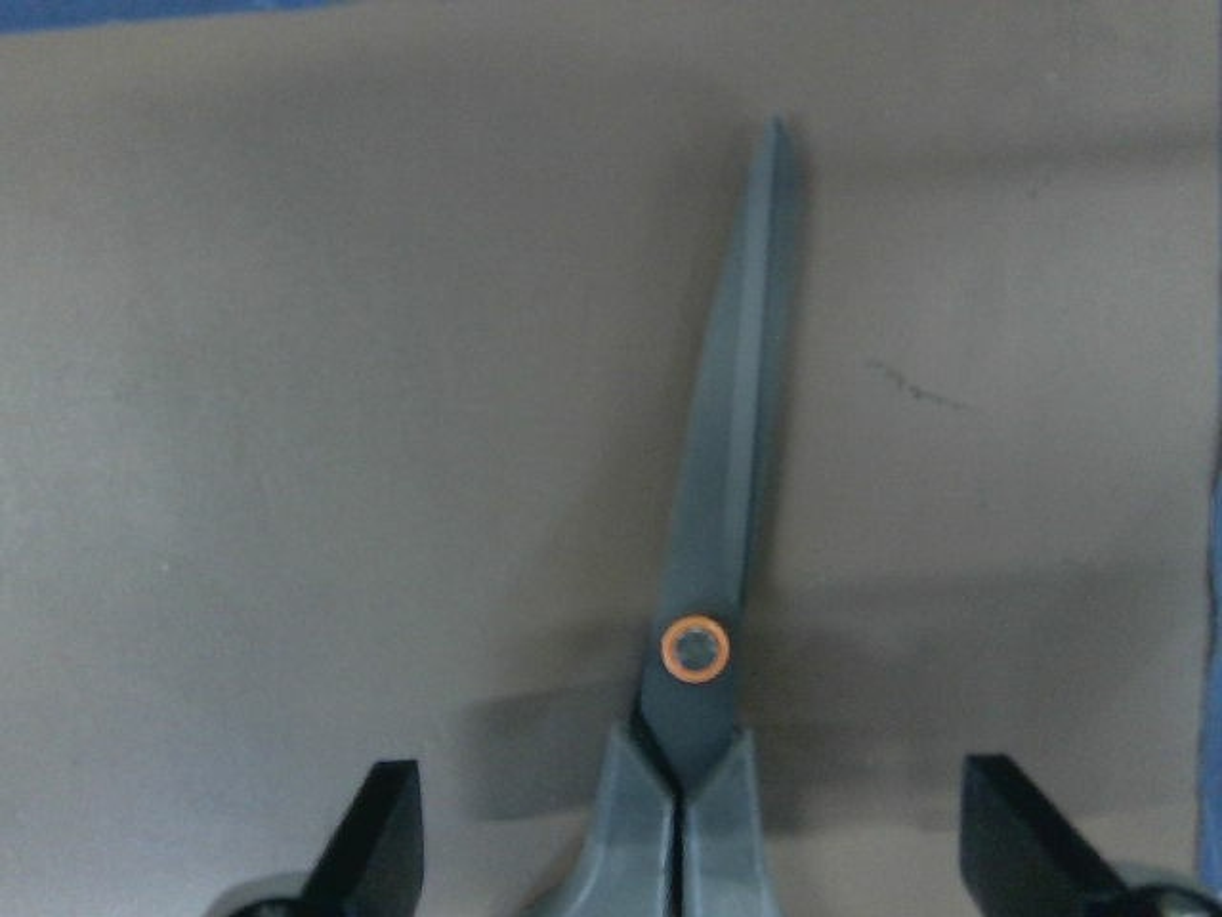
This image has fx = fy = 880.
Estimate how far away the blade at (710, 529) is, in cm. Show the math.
True span ≈ 10.3 cm
Endpoints: (677, 777), (763, 137)
Span in the image = sqrt((763 - 677)^2 + (777 - 137)^2) = 646 px
Distance from the camera = focal length * true span / span in the image = 880 * 10.3 / 646 = 14.0 cm
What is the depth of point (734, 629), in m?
0.143
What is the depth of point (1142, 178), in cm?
13.6
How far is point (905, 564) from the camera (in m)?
0.146
